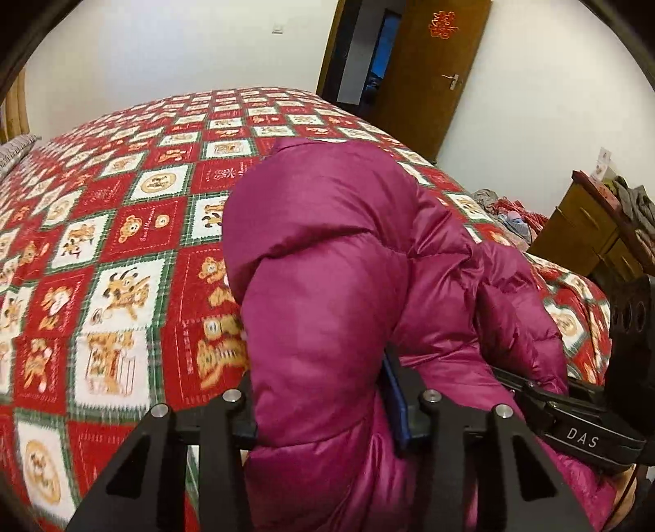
Distance from camera: which is greater, point [285, 89] or the patterned bedspread seen at [122, 254]? -> Point [285, 89].
Which has the lower depth value, point [513, 149] or point [435, 407]? -> Point [435, 407].
From this vantage point, how far off is point [277, 373] (metres)? No need to be exact. -> 0.07 m.
What's the depth of point [513, 376] in this frame (metres)? No need to be exact. -> 0.11 m.
Would you say point [309, 460] sits under 0.1 m away from the camera? -> Yes.
How far does point [513, 376] sit from the patterned bedspread seen at [122, 254] (metres)? No need to be exact. -> 0.33 m.
